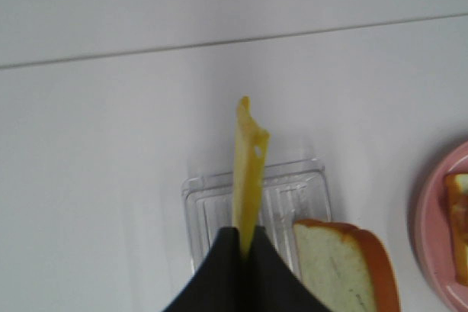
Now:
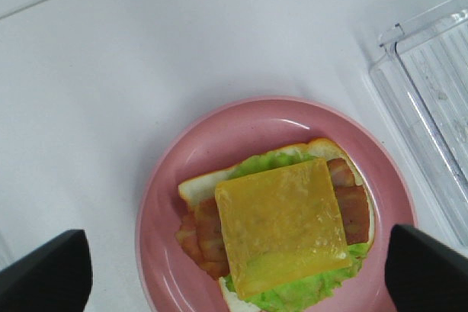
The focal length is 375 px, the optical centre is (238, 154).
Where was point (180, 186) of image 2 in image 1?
[455, 177]
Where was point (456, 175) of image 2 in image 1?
out of view
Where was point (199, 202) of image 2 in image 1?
out of view
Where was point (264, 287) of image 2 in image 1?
out of view
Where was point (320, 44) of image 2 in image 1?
out of view
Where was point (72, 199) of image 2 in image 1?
[367, 161]
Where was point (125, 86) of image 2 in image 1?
[421, 97]
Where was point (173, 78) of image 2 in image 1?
[455, 102]
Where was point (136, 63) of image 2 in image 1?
[432, 84]
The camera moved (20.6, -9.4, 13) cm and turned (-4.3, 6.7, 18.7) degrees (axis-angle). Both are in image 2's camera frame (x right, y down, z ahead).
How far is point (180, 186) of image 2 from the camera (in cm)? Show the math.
Same point in image 1: (455, 177)
Lens distortion: small
With the camera's turn undone = (455, 177) rotated by (4.3, -6.7, -18.7) degrees = (393, 89)
Disparity in x = 393 - 180 = 213 px
Pixels from centre = 393 - 238 = 155 px
Depth = (focal length * move right - pixels from centre * move ahead) / disparity = (375 * 20.6 - 155 * 13) / 213 = (7725 - 2015) / 213 = 5710 / 213 = 26.8 cm
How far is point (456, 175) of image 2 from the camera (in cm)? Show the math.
Same point in image 1: out of view, so can't triangulate
Depth by eye: about 27.9 cm
